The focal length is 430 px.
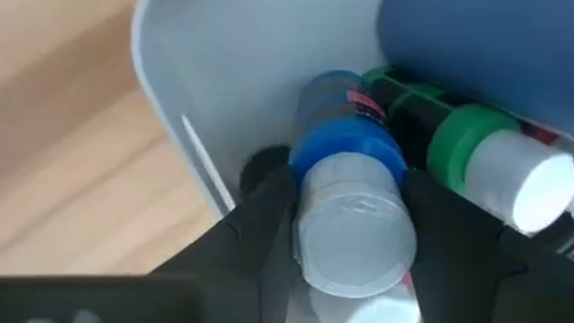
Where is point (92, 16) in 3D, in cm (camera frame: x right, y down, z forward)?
(-7.1, -5.3, 15.7)

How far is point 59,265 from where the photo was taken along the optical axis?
0.637ft

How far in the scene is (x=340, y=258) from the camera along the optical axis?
0.088m

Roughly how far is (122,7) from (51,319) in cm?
14.5

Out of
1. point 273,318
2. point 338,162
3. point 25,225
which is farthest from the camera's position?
point 25,225

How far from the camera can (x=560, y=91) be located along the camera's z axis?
0.356ft

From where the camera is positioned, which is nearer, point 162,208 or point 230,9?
point 230,9

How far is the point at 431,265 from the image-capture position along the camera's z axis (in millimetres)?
83

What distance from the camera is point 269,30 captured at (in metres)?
0.179

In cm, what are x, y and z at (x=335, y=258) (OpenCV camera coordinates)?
(1.0, 2.0, 8.8)

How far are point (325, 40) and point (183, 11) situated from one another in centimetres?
6.2

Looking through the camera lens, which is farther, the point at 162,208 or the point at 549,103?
the point at 162,208

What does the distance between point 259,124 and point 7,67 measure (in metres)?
0.097

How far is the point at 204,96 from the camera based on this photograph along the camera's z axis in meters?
0.182

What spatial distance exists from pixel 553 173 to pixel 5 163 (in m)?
0.192

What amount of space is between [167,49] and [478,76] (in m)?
0.117

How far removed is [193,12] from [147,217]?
9.3cm

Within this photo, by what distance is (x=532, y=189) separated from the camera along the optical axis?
12.0 cm

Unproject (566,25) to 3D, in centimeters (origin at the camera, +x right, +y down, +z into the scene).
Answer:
(7.5, -3.6, 10.6)

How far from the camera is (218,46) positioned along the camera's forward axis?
0.577ft

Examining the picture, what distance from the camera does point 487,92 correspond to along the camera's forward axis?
13.5 cm

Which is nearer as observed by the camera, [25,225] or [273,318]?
[273,318]

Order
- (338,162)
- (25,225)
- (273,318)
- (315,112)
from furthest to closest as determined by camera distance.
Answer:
(25,225) → (315,112) → (338,162) → (273,318)
